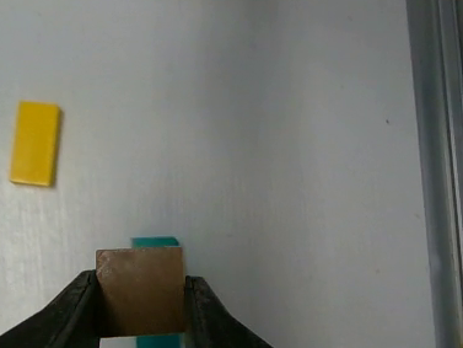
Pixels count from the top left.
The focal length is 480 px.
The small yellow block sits 290 mm from the camera.
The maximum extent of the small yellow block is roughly 48 mm.
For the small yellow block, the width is 25 mm.
